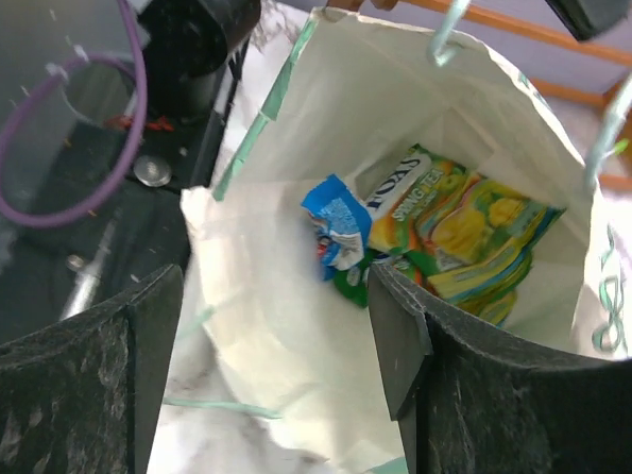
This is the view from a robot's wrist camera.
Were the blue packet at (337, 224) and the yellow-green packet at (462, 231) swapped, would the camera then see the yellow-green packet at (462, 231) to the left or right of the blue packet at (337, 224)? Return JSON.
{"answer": "left"}
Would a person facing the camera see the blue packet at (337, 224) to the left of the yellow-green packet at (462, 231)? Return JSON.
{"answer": "no"}
